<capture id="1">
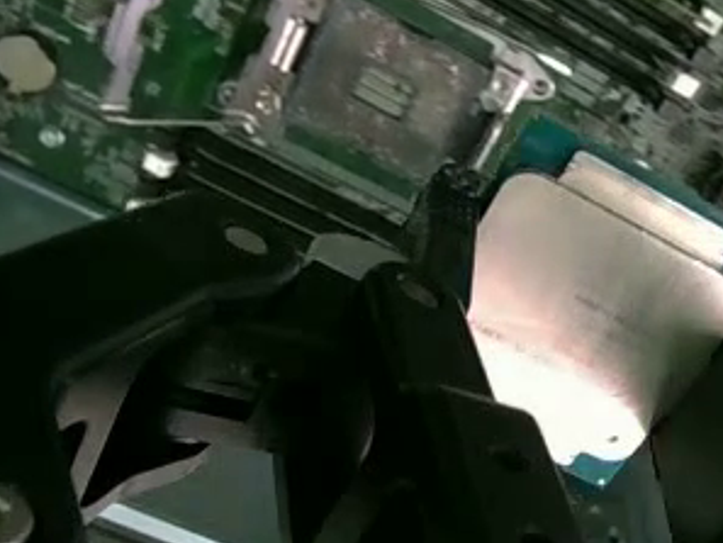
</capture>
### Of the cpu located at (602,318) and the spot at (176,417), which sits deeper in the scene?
Looking at the cpu located at (602,318) and the spot at (176,417), the one further back is the cpu located at (602,318).

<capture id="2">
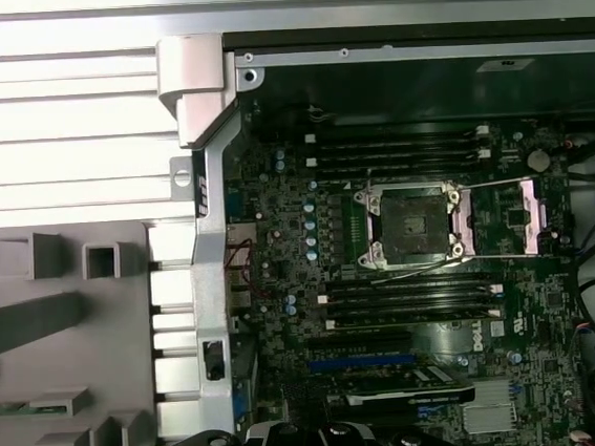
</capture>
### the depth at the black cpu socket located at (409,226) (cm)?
The camera depth at the black cpu socket located at (409,226) is 36.6 cm.

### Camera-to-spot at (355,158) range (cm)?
The spot at (355,158) lies at roughly 36.6 cm from the camera.

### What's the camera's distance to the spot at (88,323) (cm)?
The z-distance from the camera to the spot at (88,323) is 36.2 cm.

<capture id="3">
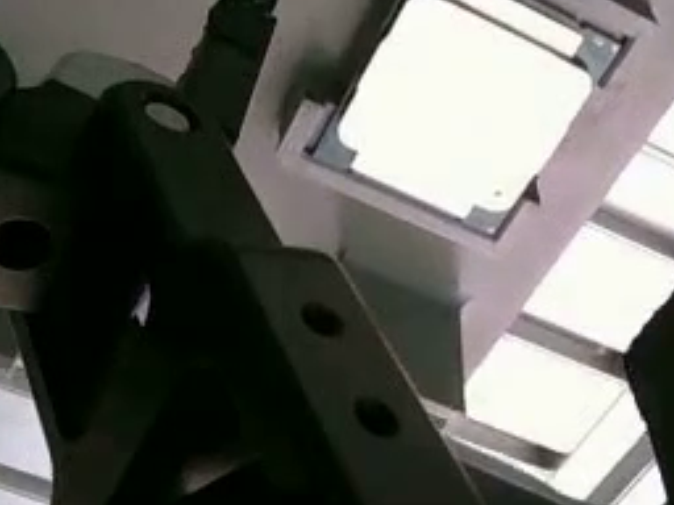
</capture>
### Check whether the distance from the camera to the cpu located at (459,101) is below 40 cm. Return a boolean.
true

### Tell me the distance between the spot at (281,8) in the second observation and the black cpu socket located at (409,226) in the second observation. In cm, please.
The distance separating the spot at (281,8) in the second observation and the black cpu socket located at (409,226) in the second observation is roughly 23.5 cm.

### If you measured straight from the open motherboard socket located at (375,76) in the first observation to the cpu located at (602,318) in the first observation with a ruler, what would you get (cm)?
The 3D distance between the open motherboard socket located at (375,76) in the first observation and the cpu located at (602,318) in the first observation comes to 22.1 cm.

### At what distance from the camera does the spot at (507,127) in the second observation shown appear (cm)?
The image puts the spot at (507,127) in the second observation shown at a depth of 37.9 cm.

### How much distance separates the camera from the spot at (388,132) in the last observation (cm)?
The image puts the spot at (388,132) in the last observation at a depth of 22.0 cm.

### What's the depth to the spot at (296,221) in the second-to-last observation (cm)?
Relative to the camera, the spot at (296,221) in the second-to-last observation sits at a depth of 36.2 cm.

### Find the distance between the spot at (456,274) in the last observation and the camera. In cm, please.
In camera coordinates, the spot at (456,274) in the last observation has a depth of 25.8 cm.

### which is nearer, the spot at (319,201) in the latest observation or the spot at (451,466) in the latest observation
Of the spot at (319,201) in the latest observation and the spot at (451,466) in the latest observation, nearest the camera position is the spot at (451,466) in the latest observation.

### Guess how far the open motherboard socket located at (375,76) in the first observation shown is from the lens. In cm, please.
The distance from the camera to the open motherboard socket located at (375,76) in the first observation shown is 34.8 cm.

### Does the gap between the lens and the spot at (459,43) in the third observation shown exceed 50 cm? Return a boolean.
false

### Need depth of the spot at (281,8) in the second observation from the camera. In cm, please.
The range from the camera to the spot at (281,8) in the second observation is 39.6 cm.

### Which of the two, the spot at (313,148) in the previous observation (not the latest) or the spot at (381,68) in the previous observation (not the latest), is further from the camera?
Of the pair the spot at (313,148) in the previous observation (not the latest) and the spot at (381,68) in the previous observation (not the latest), the one farther out is the spot at (313,148) in the previous observation (not the latest).

